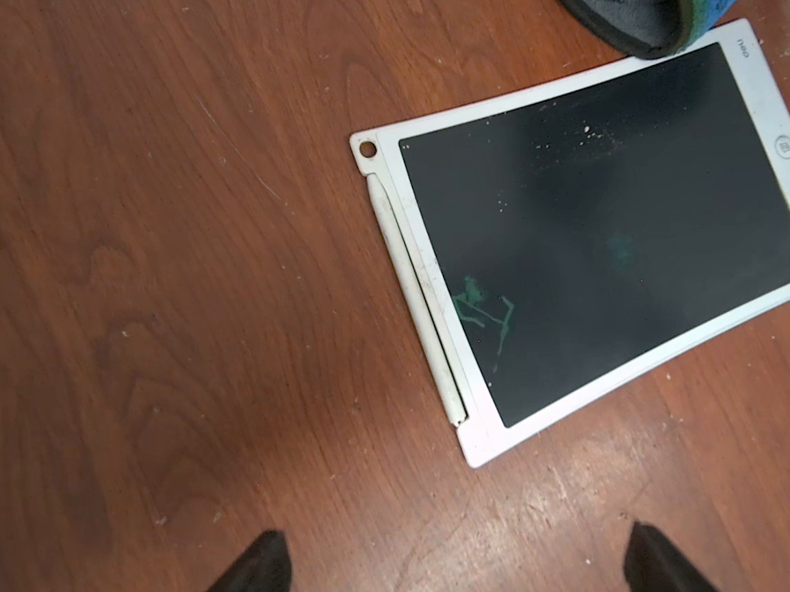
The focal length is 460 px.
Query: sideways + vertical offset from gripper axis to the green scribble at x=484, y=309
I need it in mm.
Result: Right by 11 mm, down by 24 mm.
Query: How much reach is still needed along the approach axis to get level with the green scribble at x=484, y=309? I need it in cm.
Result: 13.3 cm.
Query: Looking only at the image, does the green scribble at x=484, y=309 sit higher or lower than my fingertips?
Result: Higher.
